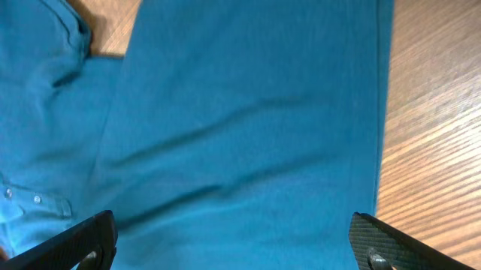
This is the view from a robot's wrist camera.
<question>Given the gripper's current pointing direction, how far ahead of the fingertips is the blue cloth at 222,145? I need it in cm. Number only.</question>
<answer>18.7</answer>
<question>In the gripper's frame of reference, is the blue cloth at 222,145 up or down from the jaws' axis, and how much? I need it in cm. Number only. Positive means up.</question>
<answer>-6.2</answer>
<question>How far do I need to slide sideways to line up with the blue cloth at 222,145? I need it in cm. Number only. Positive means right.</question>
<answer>-2.0</answer>
